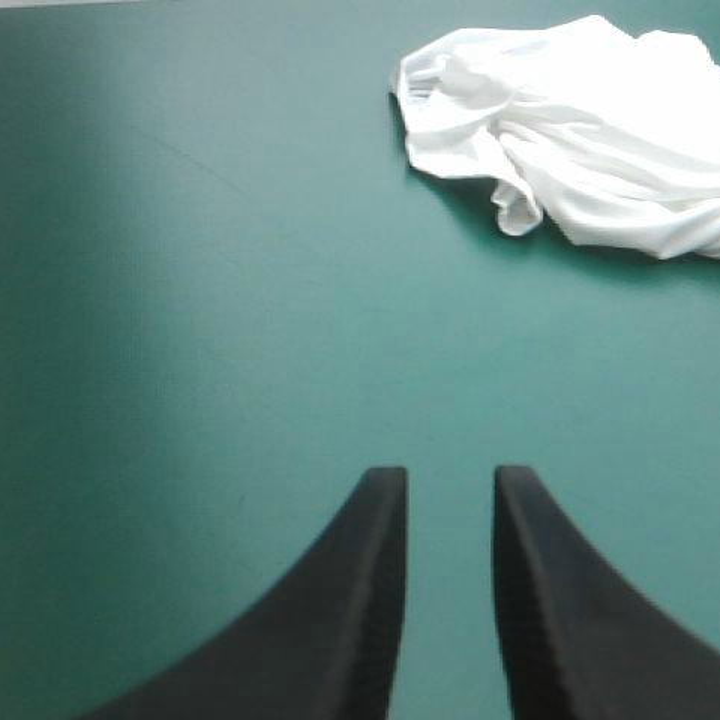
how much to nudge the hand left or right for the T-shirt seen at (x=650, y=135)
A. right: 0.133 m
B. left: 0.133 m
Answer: A
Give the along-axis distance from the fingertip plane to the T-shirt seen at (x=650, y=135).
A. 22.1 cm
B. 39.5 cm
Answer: B
